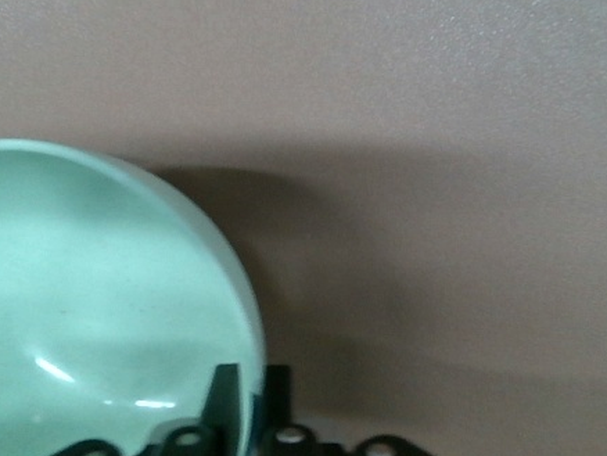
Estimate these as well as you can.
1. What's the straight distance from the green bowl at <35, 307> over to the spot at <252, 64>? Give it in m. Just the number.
0.119
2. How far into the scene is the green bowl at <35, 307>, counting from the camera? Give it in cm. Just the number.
19.6
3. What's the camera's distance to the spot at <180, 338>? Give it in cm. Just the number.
19.5
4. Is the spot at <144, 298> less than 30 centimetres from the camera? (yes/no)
Yes
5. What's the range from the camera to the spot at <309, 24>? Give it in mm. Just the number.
167
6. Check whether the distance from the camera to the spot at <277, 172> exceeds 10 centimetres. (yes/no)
Yes
